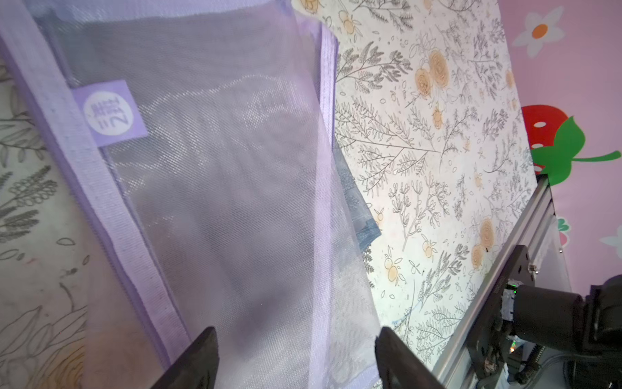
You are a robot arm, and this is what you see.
**which one closer to camera, the purple pouch located at (x=212, y=171) or the table located at (x=423, y=152)?
1: the purple pouch
2: the table**
1

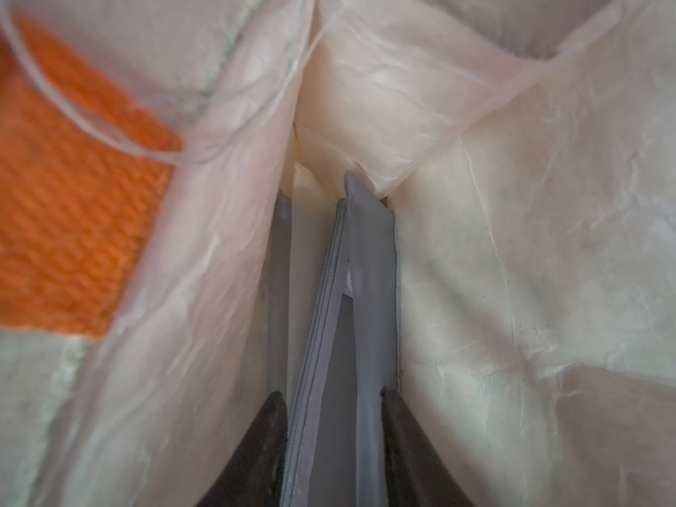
**which one closer to camera, the canvas bag located at (x=544, y=213) or the surface at (x=244, y=176)?
1: the surface at (x=244, y=176)
2: the canvas bag located at (x=544, y=213)**
1

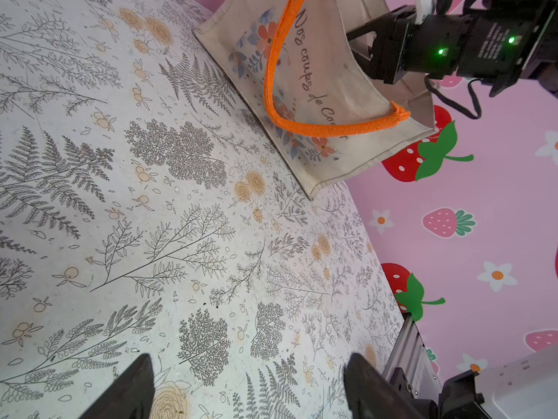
**which one closer to camera, the surface at (x=533, y=118) or the surface at (x=58, y=262)?
1: the surface at (x=533, y=118)
2: the surface at (x=58, y=262)**
2

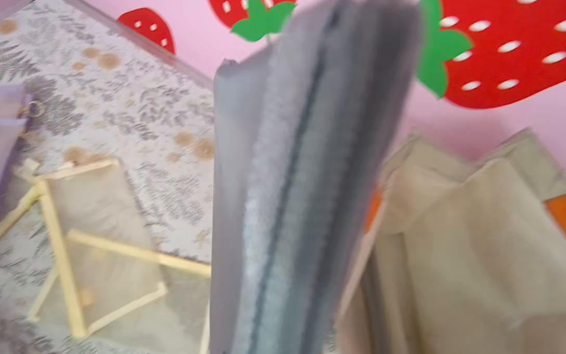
**which one closer to camera, the surface at (x=165, y=28) or the canvas bag located at (x=508, y=297)?
1: the surface at (x=165, y=28)
2: the canvas bag located at (x=508, y=297)**
2

